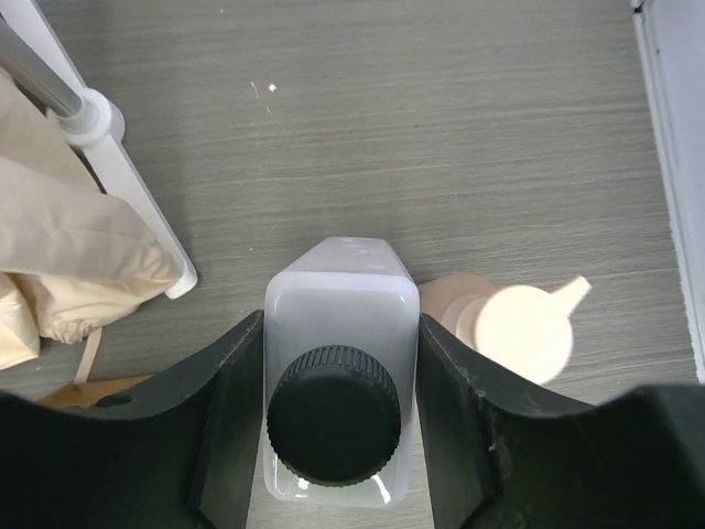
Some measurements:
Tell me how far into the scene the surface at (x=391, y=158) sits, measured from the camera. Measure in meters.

Roughly 0.42 meters from the viewpoint.

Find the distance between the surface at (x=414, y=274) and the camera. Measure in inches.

Estimated at 16 inches.

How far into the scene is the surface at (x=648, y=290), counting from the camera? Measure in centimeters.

Approximately 43 centimeters.

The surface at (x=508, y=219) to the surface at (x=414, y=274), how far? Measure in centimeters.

About 11 centimeters, straight-line.

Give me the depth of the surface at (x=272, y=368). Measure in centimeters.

13 centimeters or so.

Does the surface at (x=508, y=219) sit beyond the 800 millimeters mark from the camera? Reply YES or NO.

NO.

